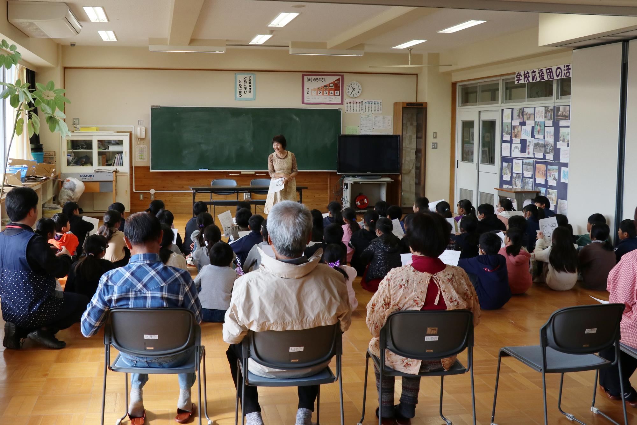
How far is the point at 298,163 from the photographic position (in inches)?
415

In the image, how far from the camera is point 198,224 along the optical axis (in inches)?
205

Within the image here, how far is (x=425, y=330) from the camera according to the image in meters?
2.38

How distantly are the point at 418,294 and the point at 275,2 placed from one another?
4.54 m

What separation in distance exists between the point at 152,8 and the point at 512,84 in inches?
216

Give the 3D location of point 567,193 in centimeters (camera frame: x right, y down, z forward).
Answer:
(326, -25, 766)

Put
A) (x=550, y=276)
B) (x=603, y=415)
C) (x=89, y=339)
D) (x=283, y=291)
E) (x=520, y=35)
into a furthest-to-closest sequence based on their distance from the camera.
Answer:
(x=520, y=35), (x=550, y=276), (x=89, y=339), (x=603, y=415), (x=283, y=291)

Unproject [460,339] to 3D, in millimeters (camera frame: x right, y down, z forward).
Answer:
(590, 528, 2432)

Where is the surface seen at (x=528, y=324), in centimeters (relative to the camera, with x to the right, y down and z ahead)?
(160, 85, 445)

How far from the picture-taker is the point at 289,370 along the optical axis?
7.61 feet

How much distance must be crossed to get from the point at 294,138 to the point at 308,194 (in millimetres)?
1087

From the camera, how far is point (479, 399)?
3.12m

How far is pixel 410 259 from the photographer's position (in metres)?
3.63

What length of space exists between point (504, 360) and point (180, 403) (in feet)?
6.75

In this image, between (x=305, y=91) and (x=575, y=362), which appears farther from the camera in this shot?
(x=305, y=91)

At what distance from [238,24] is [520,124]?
14.4ft

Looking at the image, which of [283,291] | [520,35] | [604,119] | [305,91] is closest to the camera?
[283,291]

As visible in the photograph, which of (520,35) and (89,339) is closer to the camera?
(89,339)

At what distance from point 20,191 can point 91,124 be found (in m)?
6.87

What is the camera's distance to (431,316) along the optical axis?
2.36 m

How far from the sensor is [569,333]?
8.14 feet

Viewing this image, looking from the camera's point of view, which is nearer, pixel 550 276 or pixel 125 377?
pixel 125 377

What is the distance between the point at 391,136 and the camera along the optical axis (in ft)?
34.8
